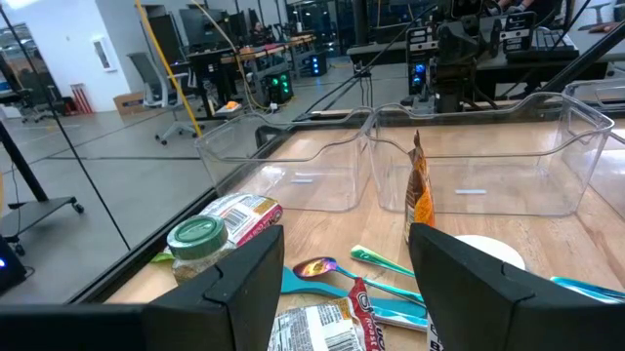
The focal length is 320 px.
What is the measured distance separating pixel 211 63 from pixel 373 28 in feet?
12.122

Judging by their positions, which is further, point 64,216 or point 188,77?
point 188,77

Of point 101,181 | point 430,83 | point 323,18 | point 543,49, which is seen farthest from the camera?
point 323,18

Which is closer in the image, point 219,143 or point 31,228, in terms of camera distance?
point 219,143

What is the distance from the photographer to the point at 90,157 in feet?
12.702

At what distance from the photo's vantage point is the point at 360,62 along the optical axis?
3.739ft

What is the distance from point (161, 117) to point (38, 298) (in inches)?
151.81

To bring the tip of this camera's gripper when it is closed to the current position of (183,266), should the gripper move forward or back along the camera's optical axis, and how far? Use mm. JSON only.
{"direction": "forward", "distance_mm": 131}

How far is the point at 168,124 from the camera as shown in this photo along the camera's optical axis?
15.212 feet

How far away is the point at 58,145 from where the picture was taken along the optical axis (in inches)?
160.20

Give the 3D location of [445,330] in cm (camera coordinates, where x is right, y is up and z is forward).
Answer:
(3.4, -4.0, 8.2)

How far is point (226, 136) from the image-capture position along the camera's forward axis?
546mm

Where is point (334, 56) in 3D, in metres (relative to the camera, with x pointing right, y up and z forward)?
(0.333, 2.120, 5.443)

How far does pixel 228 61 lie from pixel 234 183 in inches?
168.13

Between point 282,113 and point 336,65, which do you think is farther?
point 336,65

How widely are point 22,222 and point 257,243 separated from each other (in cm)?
300.5

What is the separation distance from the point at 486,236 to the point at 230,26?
4.723m

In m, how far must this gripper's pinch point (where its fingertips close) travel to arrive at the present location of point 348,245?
0.266

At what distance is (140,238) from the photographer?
2041 millimetres

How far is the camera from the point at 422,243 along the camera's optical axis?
0.094 m

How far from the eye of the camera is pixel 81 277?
69.25 inches

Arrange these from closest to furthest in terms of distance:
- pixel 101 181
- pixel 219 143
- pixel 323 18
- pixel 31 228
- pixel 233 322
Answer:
pixel 233 322 → pixel 219 143 → pixel 31 228 → pixel 101 181 → pixel 323 18

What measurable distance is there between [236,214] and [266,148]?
12.17 inches

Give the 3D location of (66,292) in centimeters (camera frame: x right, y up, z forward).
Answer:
(-131.3, -60.5, 165.5)

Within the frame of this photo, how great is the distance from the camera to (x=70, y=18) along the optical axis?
16.031ft

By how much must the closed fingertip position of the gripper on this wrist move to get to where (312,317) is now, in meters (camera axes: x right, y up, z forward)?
(-0.012, -0.083, 0.123)

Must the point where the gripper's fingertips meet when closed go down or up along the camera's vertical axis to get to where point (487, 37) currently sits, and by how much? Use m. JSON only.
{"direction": "up", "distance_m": 0.229}
